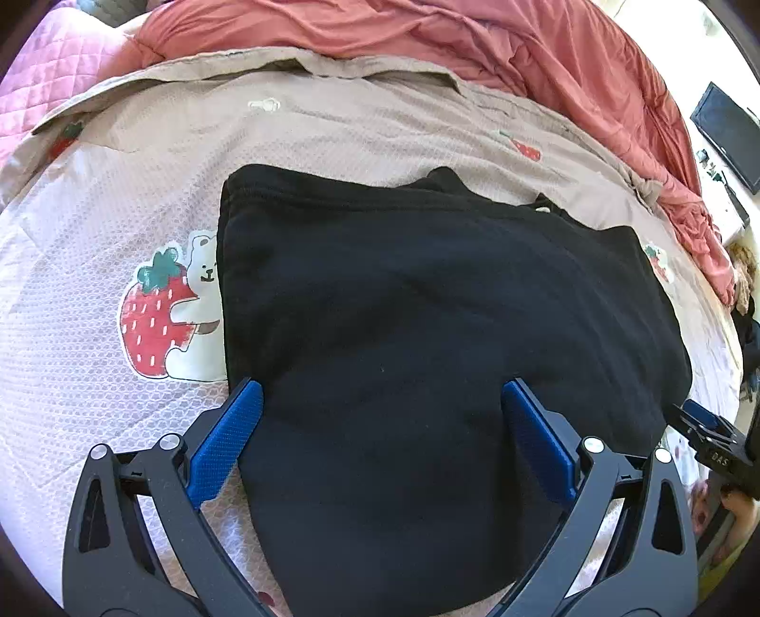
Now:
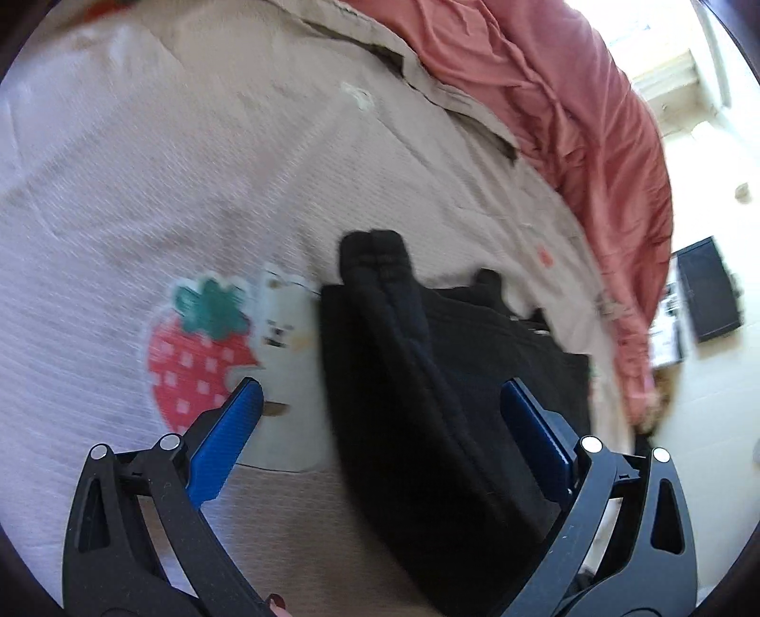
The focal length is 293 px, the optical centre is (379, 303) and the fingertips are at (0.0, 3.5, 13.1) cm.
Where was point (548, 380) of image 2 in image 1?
[576, 258]
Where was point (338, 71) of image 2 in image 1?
[244, 97]
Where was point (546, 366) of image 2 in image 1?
[565, 243]
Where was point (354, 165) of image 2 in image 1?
[264, 147]
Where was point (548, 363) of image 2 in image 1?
[568, 240]
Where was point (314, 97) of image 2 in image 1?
[225, 122]
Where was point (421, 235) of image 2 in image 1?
[341, 168]
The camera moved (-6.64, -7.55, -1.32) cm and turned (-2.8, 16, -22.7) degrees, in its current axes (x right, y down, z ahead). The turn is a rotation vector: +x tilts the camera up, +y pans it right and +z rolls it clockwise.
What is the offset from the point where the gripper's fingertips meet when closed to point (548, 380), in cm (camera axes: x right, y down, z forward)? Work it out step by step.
Match in image 1: (576, 258)
Lens distortion: too large to triangulate
Estimated depth ≈ 23.3 cm
Right of the camera ≈ 15.7 cm
Down from the camera ≈ 7.2 cm
From the fingertips = (right, down, depth) − fingertips = (15.7, 7.2, 23.3) − (0.0, 3.5, 13.1) = (15.7, 3.7, 10.2) cm
Between the fingers? no
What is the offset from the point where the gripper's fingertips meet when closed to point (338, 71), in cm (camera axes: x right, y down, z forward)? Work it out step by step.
Match in image 1: (244, 97)
Lens distortion: too large to triangulate
Estimated depth ≈ 19.2 cm
Right of the camera ≈ -3.5 cm
Down from the camera ≈ -20.0 cm
From the fingertips = (right, down, depth) − fingertips = (-3.5, -20.0, 19.2) − (0.0, 3.5, 13.1) = (-3.5, -23.5, 6.1) cm
Between the fingers? no
